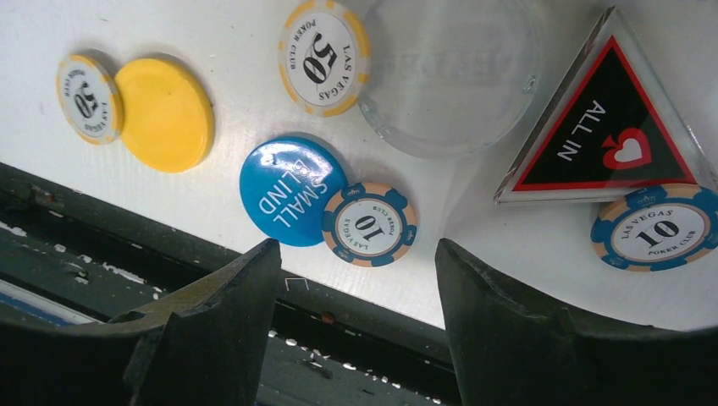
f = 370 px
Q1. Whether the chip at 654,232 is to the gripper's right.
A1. yes

